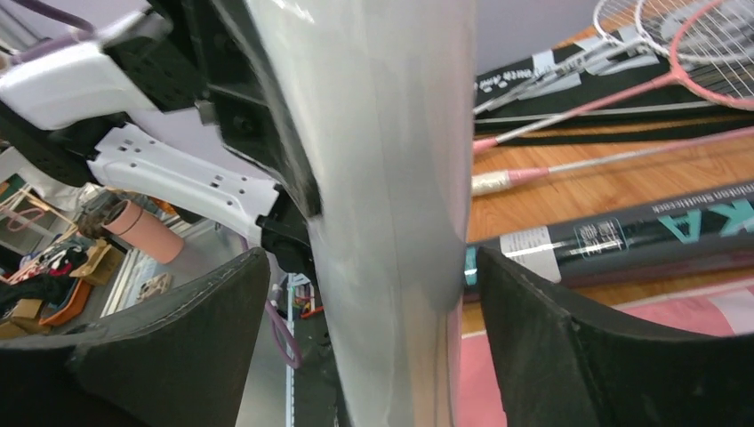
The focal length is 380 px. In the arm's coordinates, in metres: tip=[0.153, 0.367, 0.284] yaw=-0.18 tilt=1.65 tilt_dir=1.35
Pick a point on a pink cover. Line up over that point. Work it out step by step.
Pink cover: pixel (710, 310)
Spot straight below the gripper: (357, 257)
Error right in the image ≈ 0.173 m
Error up in the image ≈ 0.059 m (as if seen from straight overhead; perspective puts the point's pixel below the landing spot)
Image right, in the arm's axes = (cos(yaw), sin(yaw)) = (cos(-0.18), sin(-0.18)) = (0.984, -0.179)
Image up, in the arm's axes = (-sin(yaw), cos(yaw)) = (0.179, 0.984)
Move = error right · image right + error up · image up = 0.173 · (0.984, -0.179) + 0.059 · (0.179, 0.984) = (0.181, 0.027) m
New position = tip + move = (0.153, 0.367) + (0.181, 0.027) = (0.334, 0.394) m
Distance to move = √(0.181² + 0.027²) = 0.183 m
Already lined up (within 0.02 m)? 0.183 ≥ 0.02, so no
